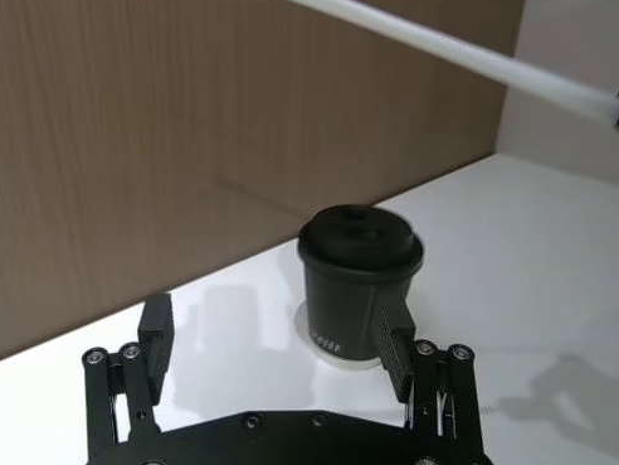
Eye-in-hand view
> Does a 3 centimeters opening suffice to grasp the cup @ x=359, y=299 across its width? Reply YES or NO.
NO.
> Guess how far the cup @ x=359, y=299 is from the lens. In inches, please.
12.6 inches.
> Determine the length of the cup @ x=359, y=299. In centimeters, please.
10.9 centimeters.
